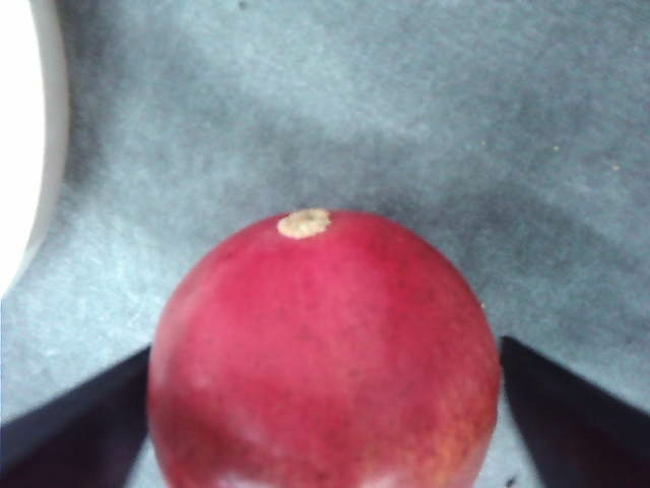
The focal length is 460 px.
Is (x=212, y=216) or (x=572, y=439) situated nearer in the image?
(x=572, y=439)

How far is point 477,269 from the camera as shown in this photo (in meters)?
0.131

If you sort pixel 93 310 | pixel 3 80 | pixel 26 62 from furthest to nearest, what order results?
1. pixel 93 310
2. pixel 3 80
3. pixel 26 62

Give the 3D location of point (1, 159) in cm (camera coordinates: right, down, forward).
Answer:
(-11.1, -2.8, 15.4)

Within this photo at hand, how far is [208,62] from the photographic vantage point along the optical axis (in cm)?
13.5

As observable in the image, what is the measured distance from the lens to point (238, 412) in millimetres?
71

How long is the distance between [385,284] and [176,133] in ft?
0.308

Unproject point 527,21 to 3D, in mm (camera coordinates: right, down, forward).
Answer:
(47, -54, 113)

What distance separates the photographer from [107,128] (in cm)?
14.8

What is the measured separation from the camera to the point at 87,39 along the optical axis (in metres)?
0.142

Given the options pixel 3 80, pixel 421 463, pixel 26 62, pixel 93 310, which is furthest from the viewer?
pixel 93 310

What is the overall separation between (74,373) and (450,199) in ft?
0.513

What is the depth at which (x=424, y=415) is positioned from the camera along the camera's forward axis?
7.3 centimetres

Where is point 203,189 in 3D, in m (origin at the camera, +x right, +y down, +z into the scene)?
(-0.041, -0.017, 0.146)

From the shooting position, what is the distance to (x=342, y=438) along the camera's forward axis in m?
0.069

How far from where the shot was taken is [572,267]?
0.411ft

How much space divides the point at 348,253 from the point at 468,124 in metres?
0.059

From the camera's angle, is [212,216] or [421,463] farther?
[212,216]

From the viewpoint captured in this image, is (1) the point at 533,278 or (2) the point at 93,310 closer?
(1) the point at 533,278

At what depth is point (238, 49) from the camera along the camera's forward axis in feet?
0.432

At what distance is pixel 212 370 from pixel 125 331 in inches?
4.29

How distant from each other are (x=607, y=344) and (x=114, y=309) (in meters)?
0.160

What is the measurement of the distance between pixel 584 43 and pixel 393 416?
9.9cm
